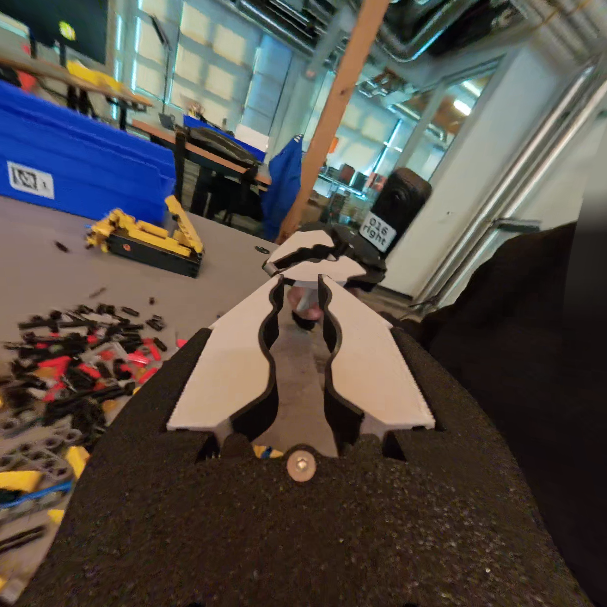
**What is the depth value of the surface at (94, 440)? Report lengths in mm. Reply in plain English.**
Measured from the camera, the surface at (94, 440) is 150 millimeters away.

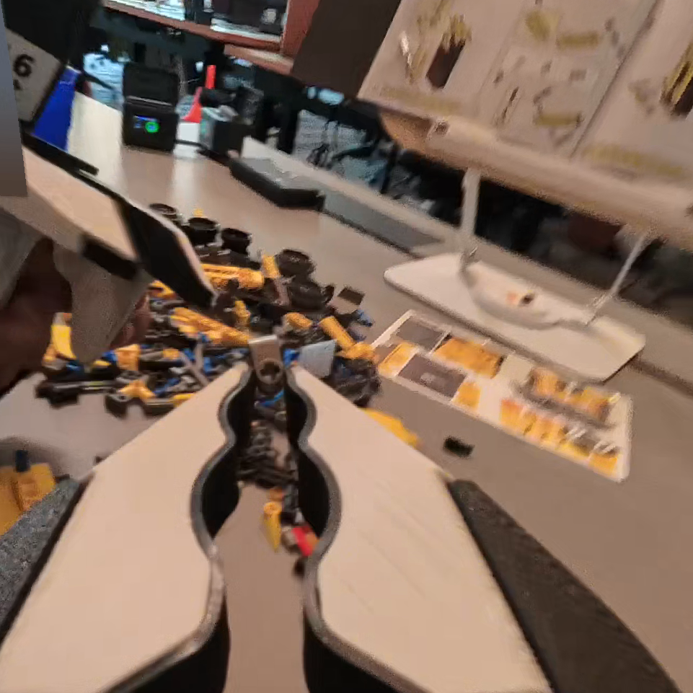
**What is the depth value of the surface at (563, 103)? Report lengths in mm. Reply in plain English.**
Measured from the camera, the surface at (563, 103) is 473 millimeters away.

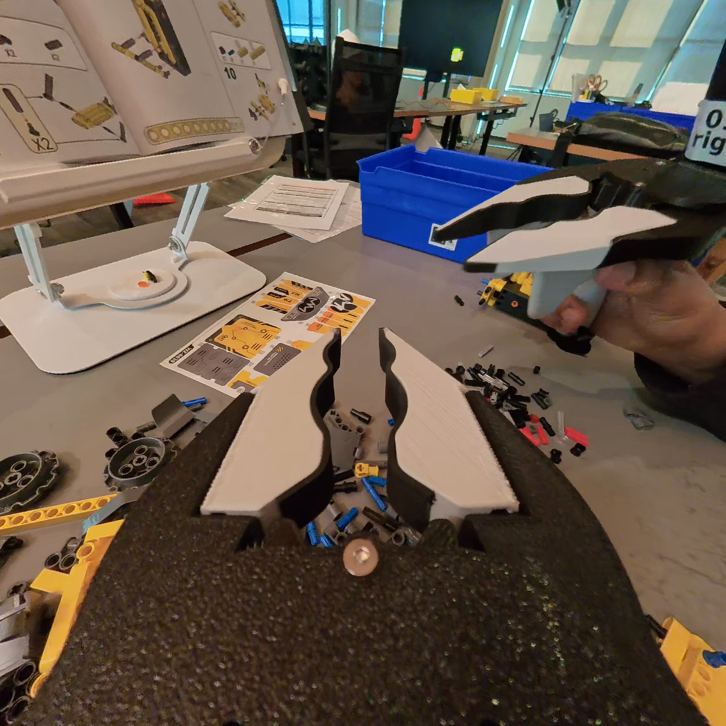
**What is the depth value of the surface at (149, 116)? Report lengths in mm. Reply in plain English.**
Measured from the camera, the surface at (149, 116) is 211 millimeters away.

